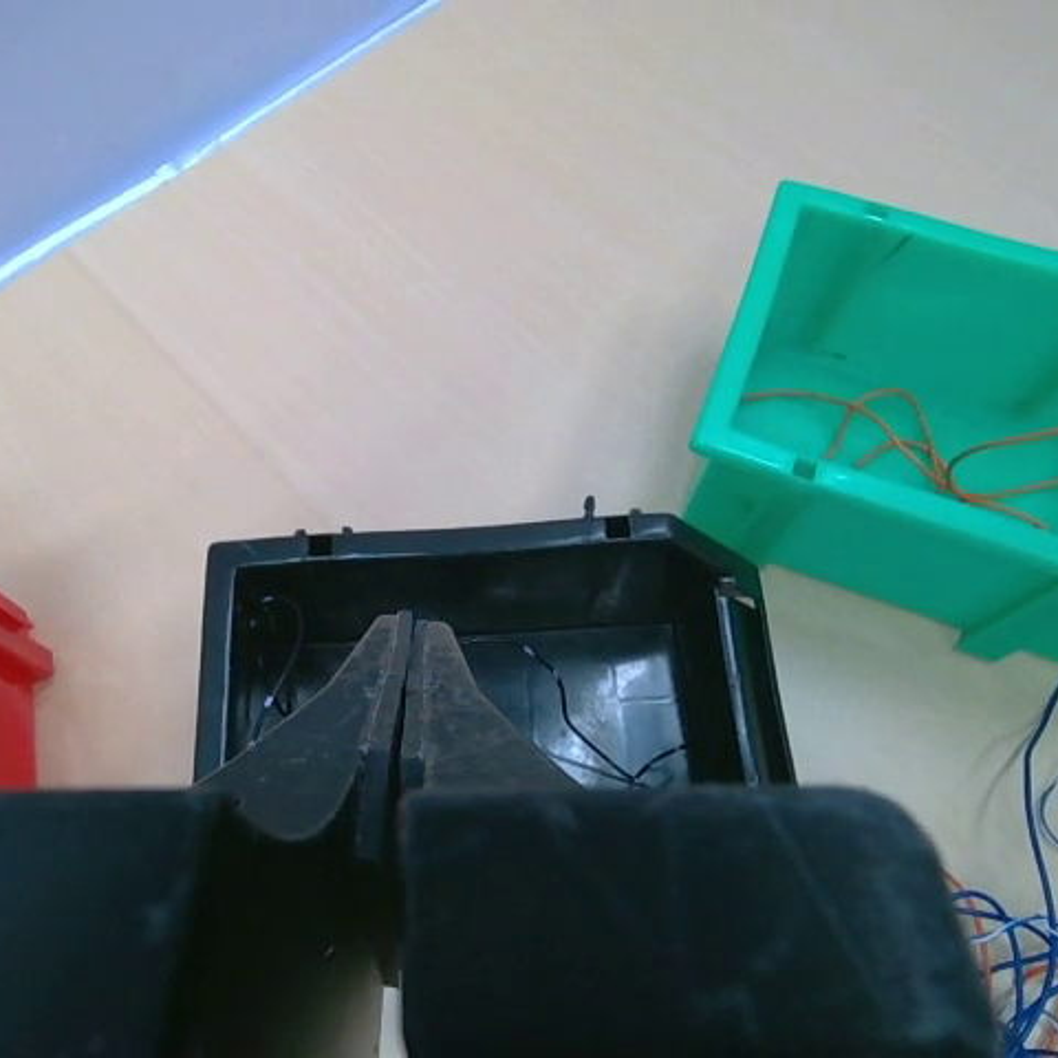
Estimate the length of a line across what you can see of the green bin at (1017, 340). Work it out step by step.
Physical span ~ 12.9 cm
Opposite edges: (904, 605), (997, 239)
Span in pixels = sqrt((997 - 904)**2 + (605 - 239)**2) = 378 px
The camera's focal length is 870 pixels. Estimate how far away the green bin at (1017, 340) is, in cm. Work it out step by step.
Depth = focal length * physical span / span in pixels = 870 * 12.9 / 378 = 29.7 cm
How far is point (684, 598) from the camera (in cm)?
29.4
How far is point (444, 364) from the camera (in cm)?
37.4
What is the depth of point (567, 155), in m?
0.421
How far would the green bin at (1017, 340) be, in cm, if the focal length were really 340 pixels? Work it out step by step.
Depth = focal length * physical span / span in pixels = 340 * 12.9 / 378 = 11.6 cm
